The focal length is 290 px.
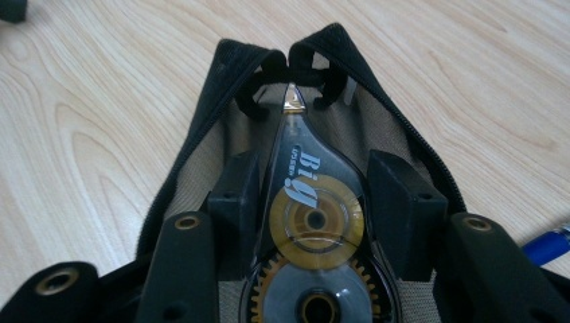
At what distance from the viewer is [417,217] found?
0.240ft

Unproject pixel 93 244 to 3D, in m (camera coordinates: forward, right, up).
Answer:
(0.162, -0.107, -0.046)

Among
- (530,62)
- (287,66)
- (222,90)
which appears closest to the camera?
(222,90)

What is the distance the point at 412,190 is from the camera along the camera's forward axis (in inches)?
3.02

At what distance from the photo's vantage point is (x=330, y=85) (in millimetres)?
170

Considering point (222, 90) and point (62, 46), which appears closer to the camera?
point (222, 90)

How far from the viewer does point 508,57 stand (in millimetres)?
207

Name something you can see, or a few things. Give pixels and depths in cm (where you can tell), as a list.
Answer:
- unzipped black pencil case [222,74]: 12.5 cm
- clear correction tape dispenser [312,222]

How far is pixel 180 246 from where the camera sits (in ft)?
0.198

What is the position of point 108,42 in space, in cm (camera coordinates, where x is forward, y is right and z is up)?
(21.8, -13.2, 8.9)

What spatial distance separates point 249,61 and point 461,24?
18.6 centimetres

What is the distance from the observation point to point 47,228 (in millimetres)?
166

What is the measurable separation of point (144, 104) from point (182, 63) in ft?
0.130

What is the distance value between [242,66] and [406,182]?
8.1 cm

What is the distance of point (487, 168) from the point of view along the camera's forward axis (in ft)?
0.573

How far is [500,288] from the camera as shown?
0.165ft

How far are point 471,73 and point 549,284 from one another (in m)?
0.191

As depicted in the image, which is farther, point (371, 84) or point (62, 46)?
point (62, 46)
